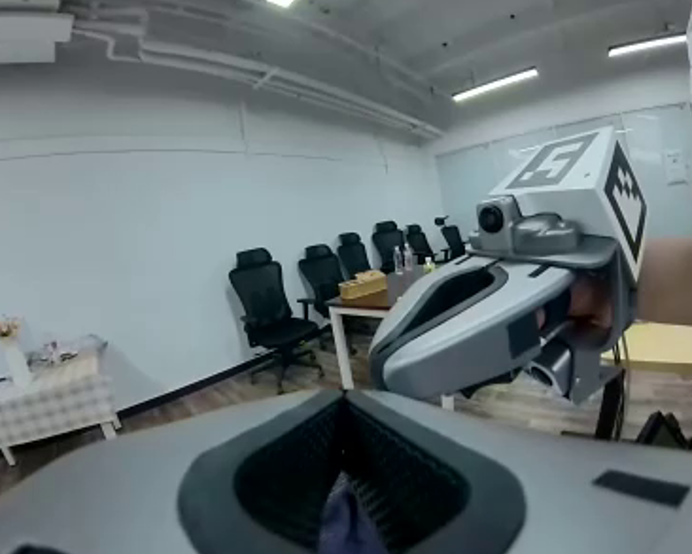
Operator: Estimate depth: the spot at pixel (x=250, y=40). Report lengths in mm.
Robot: Around 2342 mm.
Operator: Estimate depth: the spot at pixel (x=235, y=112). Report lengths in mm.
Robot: Around 2548 mm.
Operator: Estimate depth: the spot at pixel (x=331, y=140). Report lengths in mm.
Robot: Around 3487 mm.
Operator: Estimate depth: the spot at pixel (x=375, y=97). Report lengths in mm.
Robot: Around 3769 mm.
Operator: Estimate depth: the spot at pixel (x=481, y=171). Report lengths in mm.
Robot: Around 4552 mm.
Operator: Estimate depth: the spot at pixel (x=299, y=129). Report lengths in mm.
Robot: Around 3126 mm.
